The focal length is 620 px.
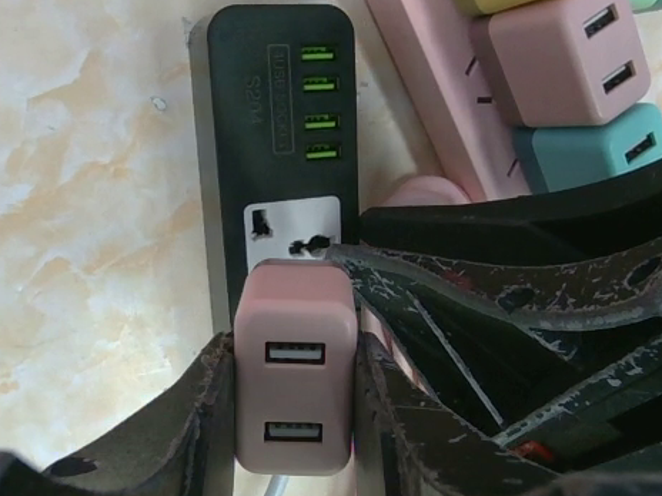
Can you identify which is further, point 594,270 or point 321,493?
point 321,493

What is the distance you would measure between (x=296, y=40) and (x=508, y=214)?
8.4cm

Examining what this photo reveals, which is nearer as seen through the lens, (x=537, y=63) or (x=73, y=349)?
(x=537, y=63)

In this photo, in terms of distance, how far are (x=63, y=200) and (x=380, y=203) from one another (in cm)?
12.0

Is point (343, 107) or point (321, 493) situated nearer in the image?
point (343, 107)

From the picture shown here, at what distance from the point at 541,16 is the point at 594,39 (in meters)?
0.017

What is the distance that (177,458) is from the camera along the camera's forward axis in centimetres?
7.4

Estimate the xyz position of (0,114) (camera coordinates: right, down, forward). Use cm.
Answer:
(-10.7, -4.3, 19.3)

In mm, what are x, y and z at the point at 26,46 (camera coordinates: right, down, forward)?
(-97, -64, 192)

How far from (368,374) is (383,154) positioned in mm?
147

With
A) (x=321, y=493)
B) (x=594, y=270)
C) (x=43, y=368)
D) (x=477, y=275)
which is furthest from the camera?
(x=321, y=493)

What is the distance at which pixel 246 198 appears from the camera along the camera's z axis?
0.199m

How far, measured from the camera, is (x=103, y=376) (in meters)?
0.223

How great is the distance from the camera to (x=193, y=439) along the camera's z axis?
0.083 m

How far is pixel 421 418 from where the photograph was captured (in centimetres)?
9.2

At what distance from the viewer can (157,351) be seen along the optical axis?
9.02 inches

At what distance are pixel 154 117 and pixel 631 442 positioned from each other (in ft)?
0.563

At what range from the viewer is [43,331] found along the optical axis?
0.695 feet

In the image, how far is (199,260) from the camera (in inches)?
8.98

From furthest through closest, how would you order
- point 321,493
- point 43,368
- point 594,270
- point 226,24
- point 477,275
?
point 321,493 > point 43,368 > point 226,24 > point 477,275 > point 594,270

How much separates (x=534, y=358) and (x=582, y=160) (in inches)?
3.17

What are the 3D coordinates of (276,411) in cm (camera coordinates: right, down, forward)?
(-1.2, 3.4, 12.8)

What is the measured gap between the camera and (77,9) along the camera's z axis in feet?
0.643
